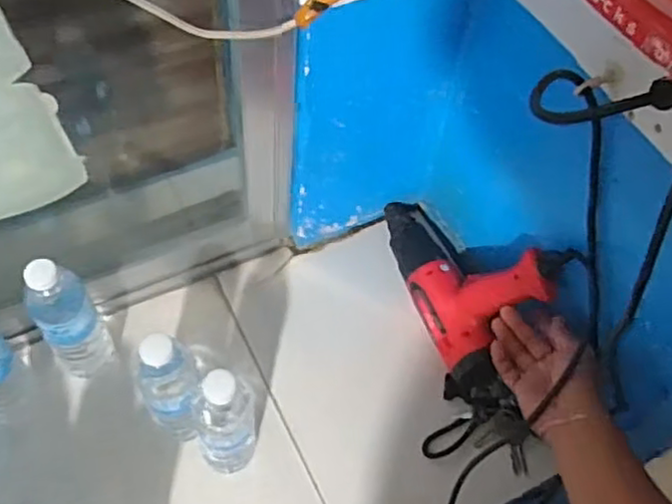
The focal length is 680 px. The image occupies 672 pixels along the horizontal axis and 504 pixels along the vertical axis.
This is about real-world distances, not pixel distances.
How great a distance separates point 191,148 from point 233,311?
11.85 inches

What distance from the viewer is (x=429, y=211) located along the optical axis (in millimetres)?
999

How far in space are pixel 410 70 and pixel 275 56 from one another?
0.584 ft

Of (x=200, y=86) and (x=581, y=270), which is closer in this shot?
(x=581, y=270)

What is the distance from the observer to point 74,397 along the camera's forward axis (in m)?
0.819

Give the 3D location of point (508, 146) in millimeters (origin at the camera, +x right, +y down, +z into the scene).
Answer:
(193, -117, 757)

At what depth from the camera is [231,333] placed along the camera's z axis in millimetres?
887

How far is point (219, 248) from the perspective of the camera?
924 millimetres

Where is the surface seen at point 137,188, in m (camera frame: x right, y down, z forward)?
(-0.294, -0.094, 1.006)

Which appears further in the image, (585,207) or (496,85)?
(496,85)

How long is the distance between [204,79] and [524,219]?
0.518 meters

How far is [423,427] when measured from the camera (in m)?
0.830

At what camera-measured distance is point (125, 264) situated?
33.64 inches

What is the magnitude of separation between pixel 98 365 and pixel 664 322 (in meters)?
0.625

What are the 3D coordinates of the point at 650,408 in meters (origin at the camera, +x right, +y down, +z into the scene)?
(0.309, 0.154, 0.668)

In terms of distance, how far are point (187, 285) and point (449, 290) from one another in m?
0.347

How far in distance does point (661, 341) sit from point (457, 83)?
1.191 feet

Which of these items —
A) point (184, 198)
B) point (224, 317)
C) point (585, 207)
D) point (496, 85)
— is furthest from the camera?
point (184, 198)

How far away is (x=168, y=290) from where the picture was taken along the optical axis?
0.904 metres

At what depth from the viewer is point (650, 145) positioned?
1.874 feet

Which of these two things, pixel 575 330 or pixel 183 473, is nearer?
pixel 575 330

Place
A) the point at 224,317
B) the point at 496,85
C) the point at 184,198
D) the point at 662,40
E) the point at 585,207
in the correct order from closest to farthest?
the point at 662,40 < the point at 585,207 < the point at 496,85 < the point at 224,317 < the point at 184,198

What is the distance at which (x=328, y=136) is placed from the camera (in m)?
0.790
